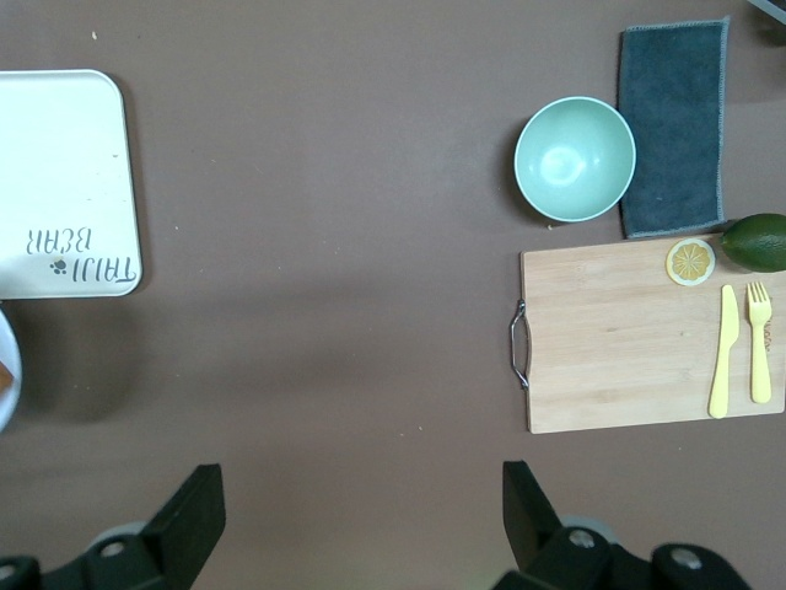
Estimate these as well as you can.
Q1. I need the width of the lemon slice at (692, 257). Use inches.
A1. approximately 2.4 in

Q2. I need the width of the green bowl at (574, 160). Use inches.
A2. approximately 5.2 in

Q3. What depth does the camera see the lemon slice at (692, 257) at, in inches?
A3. approximately 22.5 in

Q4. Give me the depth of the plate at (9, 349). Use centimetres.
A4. approximately 54.4 cm

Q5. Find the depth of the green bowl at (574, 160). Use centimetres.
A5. approximately 55.9 cm

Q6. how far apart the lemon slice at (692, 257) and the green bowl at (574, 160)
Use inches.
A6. approximately 7.4 in

